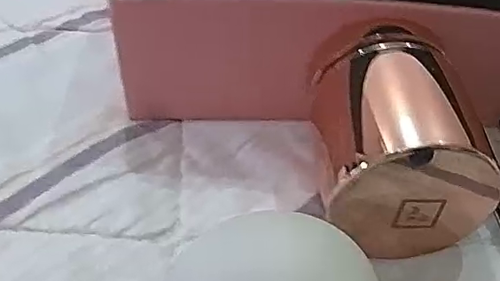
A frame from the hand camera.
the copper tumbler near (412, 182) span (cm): 6.1
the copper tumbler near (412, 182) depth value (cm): 12.4
